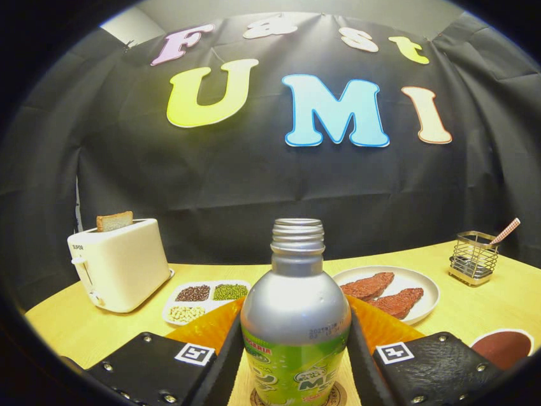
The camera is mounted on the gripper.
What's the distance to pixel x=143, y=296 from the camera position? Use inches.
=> Around 11.4 inches
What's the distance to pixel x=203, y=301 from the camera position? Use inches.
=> Around 11.7 inches
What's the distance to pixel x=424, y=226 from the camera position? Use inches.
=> Around 21.3 inches
